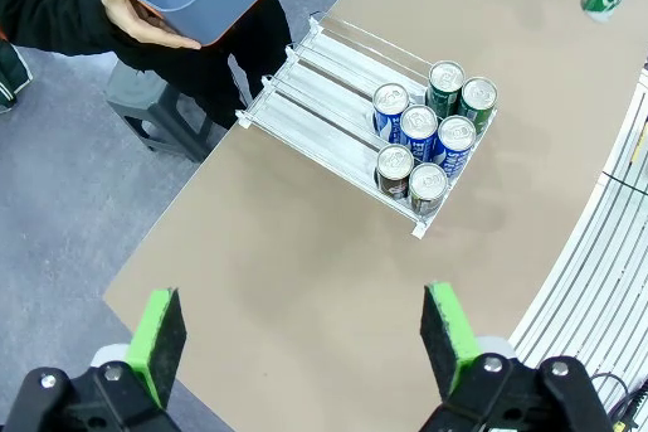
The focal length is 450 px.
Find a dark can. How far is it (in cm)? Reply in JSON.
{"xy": [395, 161], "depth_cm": 61.2}
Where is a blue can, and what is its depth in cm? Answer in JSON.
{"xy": [418, 121], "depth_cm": 60.7}
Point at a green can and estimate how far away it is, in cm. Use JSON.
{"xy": [480, 92], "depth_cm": 60.1}
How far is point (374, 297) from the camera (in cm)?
67.5
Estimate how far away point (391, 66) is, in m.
0.797
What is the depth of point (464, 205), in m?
0.693
